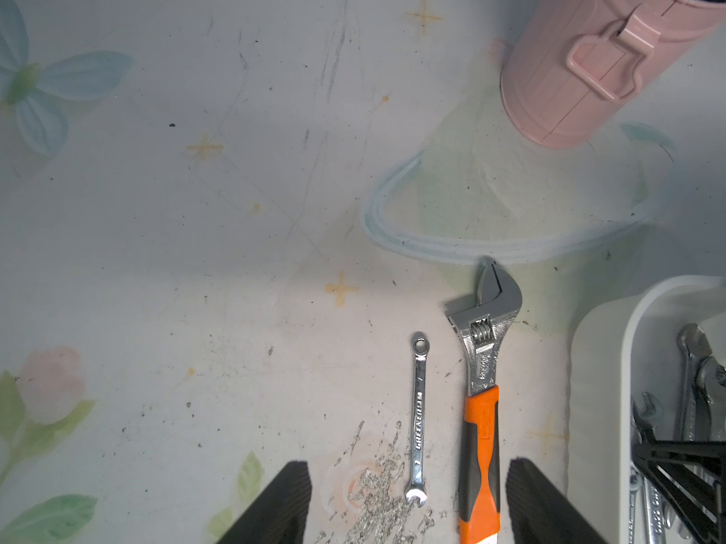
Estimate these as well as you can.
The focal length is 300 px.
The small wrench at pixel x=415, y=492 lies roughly fifteen centimetres from the fingertips.
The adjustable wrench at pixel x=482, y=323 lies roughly fourteen centimetres from the fingertips.
